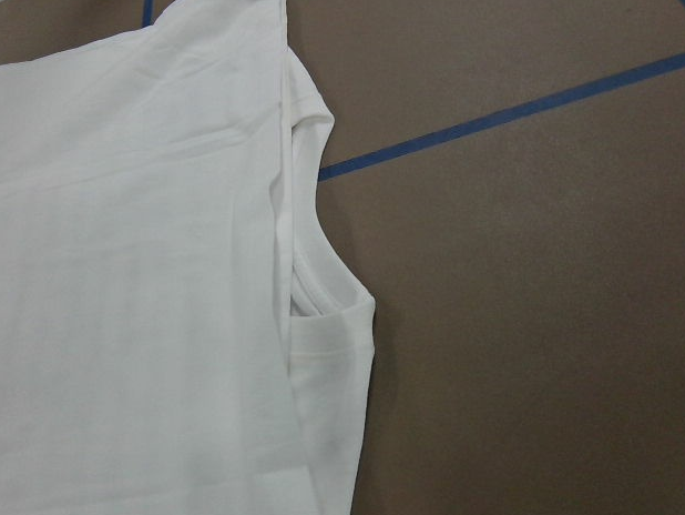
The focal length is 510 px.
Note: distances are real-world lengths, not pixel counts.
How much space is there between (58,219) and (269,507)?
0.275m

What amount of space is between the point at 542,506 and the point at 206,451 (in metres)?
0.168

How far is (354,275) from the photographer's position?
0.969 feet

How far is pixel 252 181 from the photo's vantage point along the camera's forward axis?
347 mm

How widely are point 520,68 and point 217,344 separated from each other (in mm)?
255

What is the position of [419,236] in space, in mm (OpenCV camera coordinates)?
(44, -12, 294)

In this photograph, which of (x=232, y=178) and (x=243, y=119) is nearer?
(x=232, y=178)

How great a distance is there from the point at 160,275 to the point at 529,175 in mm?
237

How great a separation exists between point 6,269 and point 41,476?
164mm

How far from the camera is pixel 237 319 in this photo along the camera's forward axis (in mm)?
302

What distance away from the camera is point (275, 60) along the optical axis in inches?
15.88

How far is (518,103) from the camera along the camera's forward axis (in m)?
0.315

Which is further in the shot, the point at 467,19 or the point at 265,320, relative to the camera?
the point at 467,19

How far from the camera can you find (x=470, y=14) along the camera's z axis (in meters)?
0.362

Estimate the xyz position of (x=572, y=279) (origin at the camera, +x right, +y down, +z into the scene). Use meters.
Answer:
(0.116, 0.011, 0.257)

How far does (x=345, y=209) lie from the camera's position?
318mm

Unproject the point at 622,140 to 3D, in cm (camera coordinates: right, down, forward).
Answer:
(15.5, -6.5, 28.3)

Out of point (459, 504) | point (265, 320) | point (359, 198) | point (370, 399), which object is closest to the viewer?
point (459, 504)

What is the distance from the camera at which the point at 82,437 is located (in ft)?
0.992

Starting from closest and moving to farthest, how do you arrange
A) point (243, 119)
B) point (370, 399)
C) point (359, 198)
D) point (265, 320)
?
point (370, 399), point (265, 320), point (359, 198), point (243, 119)

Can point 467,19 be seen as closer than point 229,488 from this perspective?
No

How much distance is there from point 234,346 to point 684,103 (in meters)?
0.286

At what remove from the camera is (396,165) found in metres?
0.321
